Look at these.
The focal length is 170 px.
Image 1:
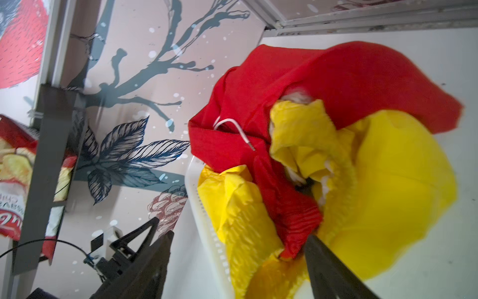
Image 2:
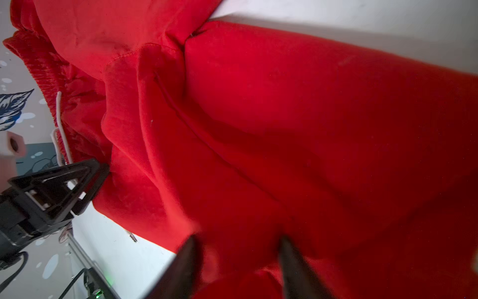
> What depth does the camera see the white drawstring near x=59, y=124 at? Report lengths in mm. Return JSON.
{"answer_mm": 277}
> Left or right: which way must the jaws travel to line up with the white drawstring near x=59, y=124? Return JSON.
{"answer": "left"}
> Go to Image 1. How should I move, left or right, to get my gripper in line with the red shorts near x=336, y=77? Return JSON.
{"answer": "right"}
